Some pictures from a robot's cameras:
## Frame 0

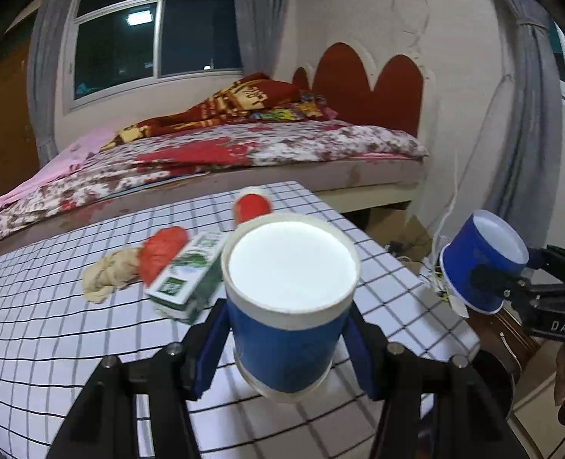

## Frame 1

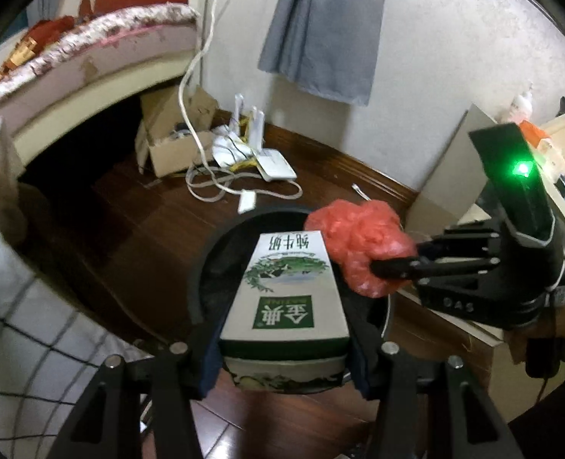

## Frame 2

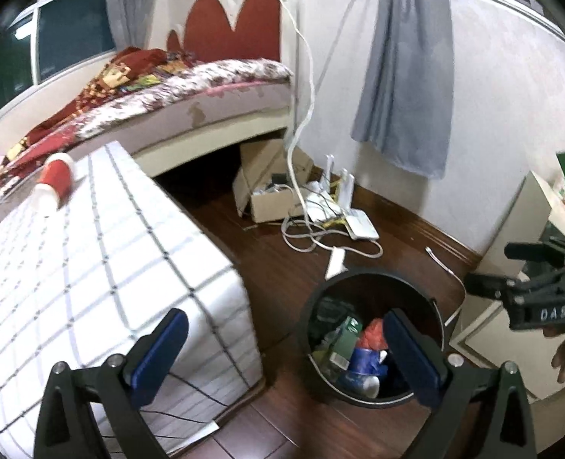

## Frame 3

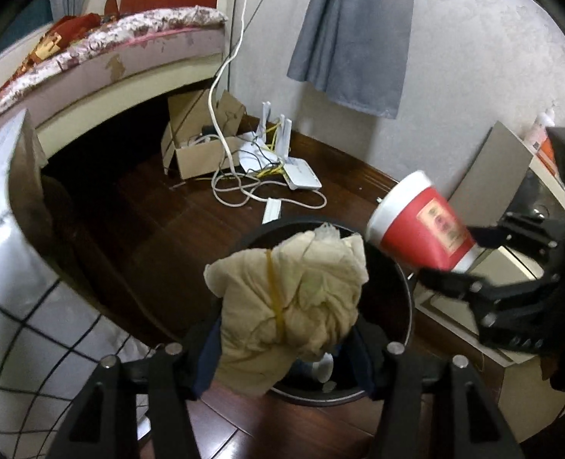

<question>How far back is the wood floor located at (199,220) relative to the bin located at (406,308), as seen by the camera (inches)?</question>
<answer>Approx. 14.4 inches</answer>
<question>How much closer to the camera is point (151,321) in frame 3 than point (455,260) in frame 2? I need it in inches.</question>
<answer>14.0 inches</answer>
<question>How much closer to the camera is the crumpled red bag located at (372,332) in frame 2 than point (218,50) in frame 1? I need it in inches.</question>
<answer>10.5 inches</answer>
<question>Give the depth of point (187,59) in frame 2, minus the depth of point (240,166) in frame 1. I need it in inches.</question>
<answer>14.5 inches</answer>
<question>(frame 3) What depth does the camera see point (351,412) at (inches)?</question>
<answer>Approx. 13.6 inches</answer>
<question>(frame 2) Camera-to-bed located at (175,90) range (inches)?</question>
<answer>Approx. 21.6 inches</answer>
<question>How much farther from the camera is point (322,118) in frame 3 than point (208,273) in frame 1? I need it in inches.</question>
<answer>18.0 inches</answer>
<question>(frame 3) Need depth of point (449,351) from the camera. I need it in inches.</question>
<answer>Approx. 17.2 inches</answer>
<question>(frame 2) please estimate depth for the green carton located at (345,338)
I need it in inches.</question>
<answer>Approx. 16.0 inches</answer>
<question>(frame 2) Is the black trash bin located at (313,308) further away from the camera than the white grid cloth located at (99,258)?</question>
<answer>Yes</answer>
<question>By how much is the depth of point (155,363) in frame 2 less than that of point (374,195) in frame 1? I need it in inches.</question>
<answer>26.8 inches</answer>
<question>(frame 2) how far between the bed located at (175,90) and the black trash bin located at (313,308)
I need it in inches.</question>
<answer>Approx. 26.5 inches</answer>
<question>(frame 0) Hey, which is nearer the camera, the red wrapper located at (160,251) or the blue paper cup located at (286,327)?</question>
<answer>The blue paper cup</answer>
